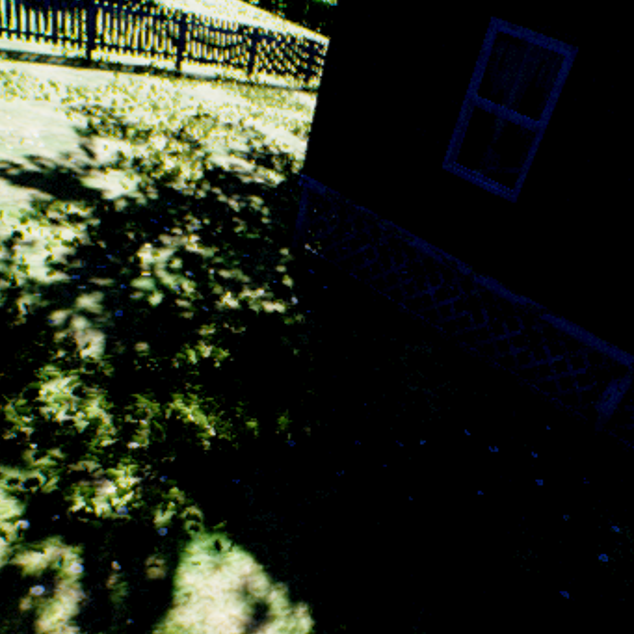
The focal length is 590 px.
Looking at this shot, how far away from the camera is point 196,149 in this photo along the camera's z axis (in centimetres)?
1207

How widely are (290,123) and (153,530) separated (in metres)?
13.0

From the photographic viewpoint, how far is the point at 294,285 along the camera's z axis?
8.07 metres

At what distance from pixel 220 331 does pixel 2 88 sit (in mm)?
8157

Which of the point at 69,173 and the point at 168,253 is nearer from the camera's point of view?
the point at 168,253

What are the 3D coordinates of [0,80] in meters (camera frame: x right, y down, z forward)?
(-5.64, -4.18, 12.55)

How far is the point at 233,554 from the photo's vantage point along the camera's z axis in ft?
13.4

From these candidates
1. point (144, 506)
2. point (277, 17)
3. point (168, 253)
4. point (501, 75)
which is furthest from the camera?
point (277, 17)

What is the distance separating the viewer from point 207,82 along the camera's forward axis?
57.4 feet

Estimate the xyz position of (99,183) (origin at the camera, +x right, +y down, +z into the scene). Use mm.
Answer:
(-3035, -1833, 9457)

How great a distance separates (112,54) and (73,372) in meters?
14.0

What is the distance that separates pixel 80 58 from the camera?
15537 mm

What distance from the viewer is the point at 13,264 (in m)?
6.90

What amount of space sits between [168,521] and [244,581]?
0.73 meters

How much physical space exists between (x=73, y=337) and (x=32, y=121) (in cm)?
645

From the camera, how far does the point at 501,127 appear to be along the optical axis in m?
12.0

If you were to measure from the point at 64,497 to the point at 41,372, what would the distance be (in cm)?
142

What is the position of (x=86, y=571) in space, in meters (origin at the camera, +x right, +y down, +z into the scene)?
(-1.43, 1.63, 3.81)

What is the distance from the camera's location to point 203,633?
3.57 meters

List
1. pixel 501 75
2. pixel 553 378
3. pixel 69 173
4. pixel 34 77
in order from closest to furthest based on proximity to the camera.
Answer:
pixel 553 378 < pixel 69 173 < pixel 501 75 < pixel 34 77

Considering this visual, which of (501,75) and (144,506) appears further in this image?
(501,75)

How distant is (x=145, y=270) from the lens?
7473 millimetres

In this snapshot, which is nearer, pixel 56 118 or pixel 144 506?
pixel 144 506
